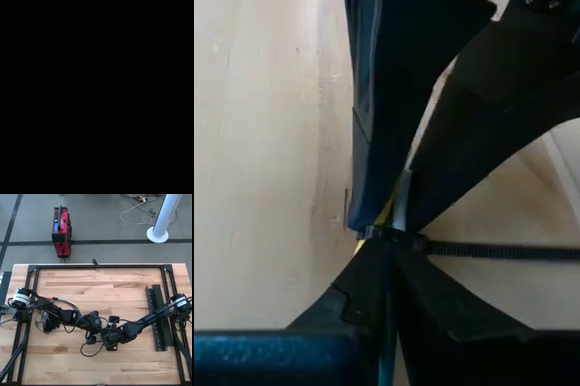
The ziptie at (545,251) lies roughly 6.0 centimetres from the fingertips.
